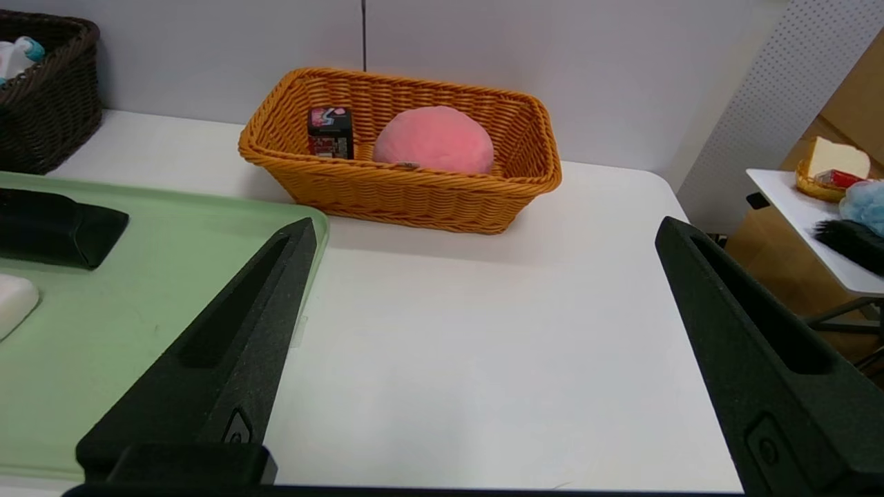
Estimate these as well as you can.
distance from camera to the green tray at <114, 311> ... 0.35 metres
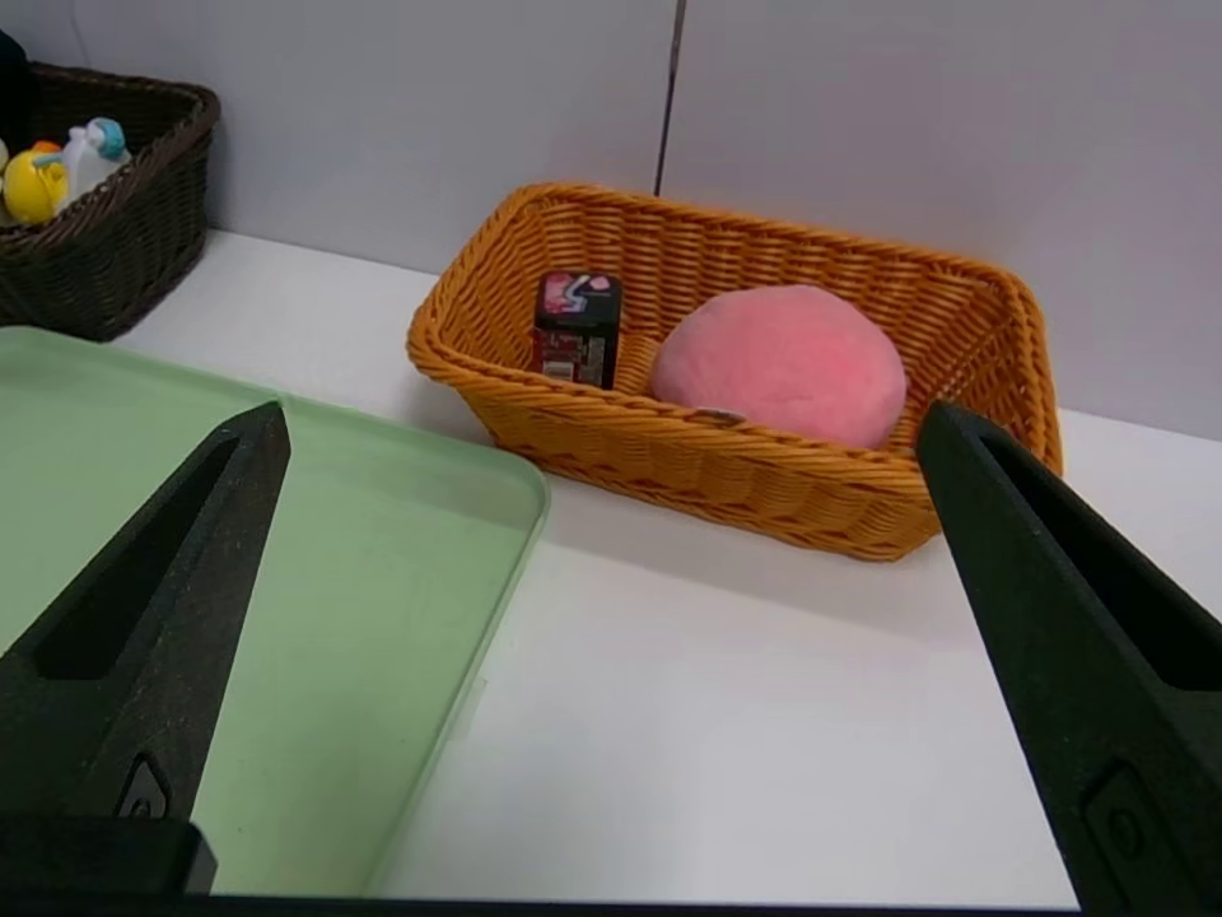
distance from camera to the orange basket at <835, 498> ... 0.36 metres
